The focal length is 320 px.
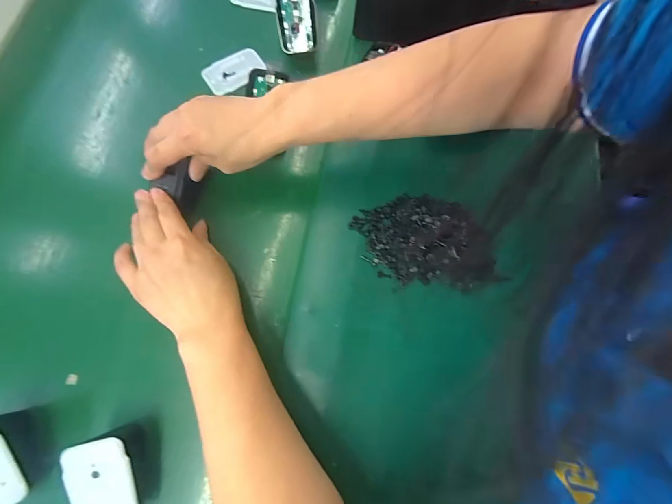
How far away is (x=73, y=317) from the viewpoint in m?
0.84

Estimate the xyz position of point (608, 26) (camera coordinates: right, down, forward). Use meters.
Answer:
(0.165, -0.136, 0.194)

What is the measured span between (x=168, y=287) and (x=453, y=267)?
0.819 ft

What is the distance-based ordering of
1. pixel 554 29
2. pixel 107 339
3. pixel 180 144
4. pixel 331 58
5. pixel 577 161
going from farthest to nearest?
pixel 107 339 → pixel 331 58 → pixel 577 161 → pixel 180 144 → pixel 554 29

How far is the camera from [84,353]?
822 millimetres

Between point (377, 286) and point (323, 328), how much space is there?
65 millimetres

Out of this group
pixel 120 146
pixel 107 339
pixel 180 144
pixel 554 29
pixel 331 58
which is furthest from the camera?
pixel 120 146

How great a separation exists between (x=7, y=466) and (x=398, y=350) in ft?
1.05

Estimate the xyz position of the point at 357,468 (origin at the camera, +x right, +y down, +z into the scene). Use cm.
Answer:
(1.9, 18.2, 27.1)

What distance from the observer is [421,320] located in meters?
0.31

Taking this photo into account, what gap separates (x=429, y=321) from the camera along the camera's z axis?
314 mm

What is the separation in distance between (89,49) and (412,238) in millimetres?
1235

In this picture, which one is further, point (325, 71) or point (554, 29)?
point (325, 71)

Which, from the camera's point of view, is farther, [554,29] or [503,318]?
[503,318]

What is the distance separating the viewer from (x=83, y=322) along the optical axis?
2.785 feet

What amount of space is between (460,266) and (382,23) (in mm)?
270

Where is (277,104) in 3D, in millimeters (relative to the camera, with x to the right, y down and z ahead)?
(-48, -120, 263)

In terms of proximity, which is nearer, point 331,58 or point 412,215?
point 412,215

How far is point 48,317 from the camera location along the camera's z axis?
81.1 cm

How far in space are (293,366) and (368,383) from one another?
72 millimetres

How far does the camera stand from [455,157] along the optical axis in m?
0.36

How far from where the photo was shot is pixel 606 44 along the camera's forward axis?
20.1 cm

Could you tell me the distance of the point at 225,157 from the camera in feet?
0.89
